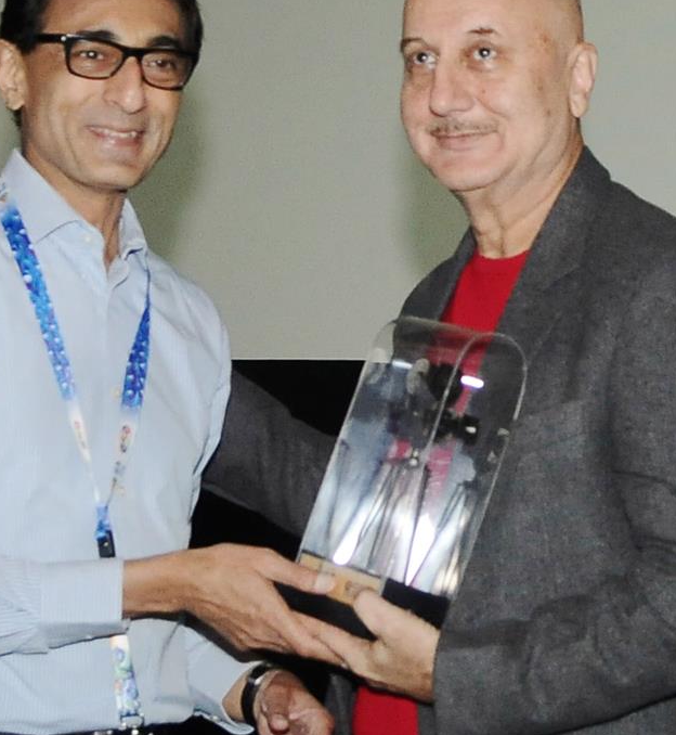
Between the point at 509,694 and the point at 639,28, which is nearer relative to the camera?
the point at 509,694

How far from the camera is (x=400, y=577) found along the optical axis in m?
1.82

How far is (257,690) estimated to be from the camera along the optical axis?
2201 mm

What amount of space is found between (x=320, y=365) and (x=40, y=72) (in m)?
1.63

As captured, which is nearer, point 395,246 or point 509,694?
point 509,694

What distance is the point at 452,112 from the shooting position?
204 cm

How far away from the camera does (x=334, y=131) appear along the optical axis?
3.69 metres

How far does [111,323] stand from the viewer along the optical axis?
83.2 inches

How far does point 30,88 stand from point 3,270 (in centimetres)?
29

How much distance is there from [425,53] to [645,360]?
1.77 feet

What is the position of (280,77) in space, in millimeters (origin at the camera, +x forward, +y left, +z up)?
(3719, 128, 636)

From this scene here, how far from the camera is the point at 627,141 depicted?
348 cm

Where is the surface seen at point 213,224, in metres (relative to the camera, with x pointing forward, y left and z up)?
(3.78, 0.28, 0.32)

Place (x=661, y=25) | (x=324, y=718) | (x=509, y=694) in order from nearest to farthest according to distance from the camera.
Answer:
(x=509, y=694), (x=324, y=718), (x=661, y=25)

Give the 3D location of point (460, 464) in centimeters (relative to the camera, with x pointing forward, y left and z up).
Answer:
(183, -13, -11)

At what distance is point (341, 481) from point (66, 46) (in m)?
0.68

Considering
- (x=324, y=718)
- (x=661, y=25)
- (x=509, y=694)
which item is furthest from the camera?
(x=661, y=25)

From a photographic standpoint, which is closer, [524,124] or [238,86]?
[524,124]

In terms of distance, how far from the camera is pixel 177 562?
6.27 ft

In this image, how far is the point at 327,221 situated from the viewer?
3.70 metres

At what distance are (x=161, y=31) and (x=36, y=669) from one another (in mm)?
820

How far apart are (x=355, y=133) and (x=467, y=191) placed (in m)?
1.61

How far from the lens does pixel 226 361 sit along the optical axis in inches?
92.1
